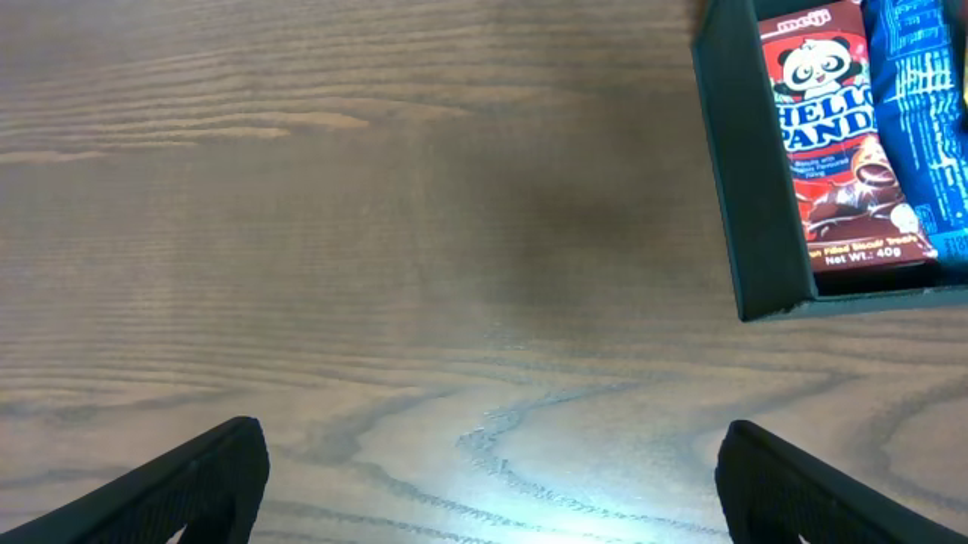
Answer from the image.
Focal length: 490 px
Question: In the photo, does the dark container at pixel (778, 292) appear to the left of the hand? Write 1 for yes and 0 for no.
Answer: 0

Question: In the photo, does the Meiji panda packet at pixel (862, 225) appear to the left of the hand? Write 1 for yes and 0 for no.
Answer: 0

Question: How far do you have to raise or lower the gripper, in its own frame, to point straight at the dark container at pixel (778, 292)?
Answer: 0.04 m down

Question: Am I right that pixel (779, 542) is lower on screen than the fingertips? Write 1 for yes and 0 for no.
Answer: 1

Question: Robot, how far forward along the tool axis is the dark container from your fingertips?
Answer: 0.13 m

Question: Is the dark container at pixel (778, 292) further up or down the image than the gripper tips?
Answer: up

